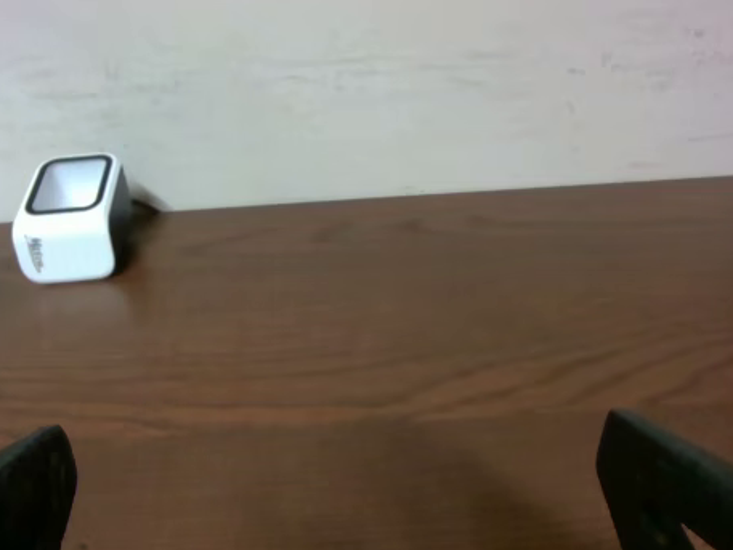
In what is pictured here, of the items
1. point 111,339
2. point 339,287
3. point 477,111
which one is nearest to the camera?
point 111,339

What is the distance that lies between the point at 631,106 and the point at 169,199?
52.2cm

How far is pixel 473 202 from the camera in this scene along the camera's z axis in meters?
0.587

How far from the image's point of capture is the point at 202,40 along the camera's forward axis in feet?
1.668

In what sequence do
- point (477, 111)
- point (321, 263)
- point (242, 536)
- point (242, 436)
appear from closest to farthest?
point (242, 536)
point (242, 436)
point (321, 263)
point (477, 111)

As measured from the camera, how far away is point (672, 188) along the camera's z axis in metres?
0.605

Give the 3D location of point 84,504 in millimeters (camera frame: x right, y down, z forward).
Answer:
(-151, 123, 264)

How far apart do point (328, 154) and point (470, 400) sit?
13.58 inches

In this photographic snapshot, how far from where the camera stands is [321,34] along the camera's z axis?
0.517m

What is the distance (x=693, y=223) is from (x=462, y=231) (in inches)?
8.74

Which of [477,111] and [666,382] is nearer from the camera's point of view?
[666,382]

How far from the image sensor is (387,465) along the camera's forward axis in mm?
286

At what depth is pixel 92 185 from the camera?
477 mm

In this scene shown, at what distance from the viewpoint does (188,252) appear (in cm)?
50.8

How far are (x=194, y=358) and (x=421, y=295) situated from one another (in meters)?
0.184

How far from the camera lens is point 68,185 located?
476mm

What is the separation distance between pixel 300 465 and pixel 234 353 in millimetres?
114

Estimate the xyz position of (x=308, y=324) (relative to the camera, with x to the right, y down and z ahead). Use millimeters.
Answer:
(-45, 38, 400)

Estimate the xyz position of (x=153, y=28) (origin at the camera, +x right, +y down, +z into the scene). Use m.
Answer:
(-0.212, -0.245, 0.499)

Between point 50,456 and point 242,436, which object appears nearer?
point 50,456

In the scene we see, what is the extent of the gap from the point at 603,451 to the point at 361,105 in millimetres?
506

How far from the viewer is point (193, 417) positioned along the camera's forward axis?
318 millimetres

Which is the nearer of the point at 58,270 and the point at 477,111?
the point at 58,270
